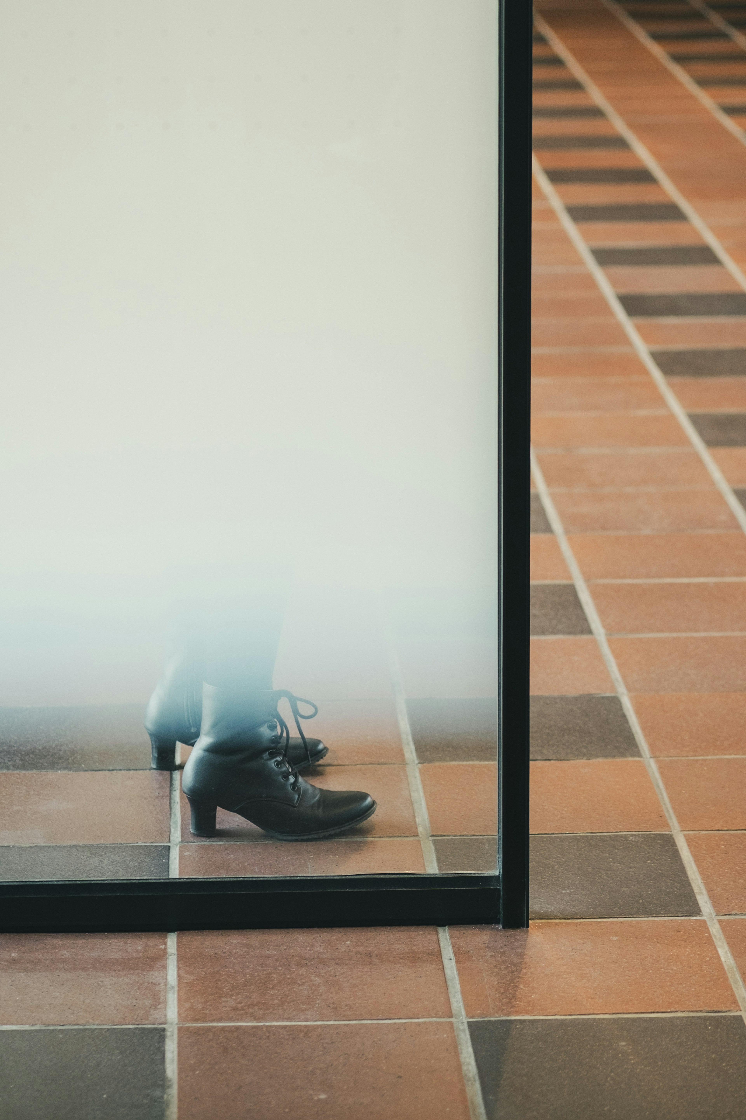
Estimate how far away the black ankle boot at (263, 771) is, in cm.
327.4
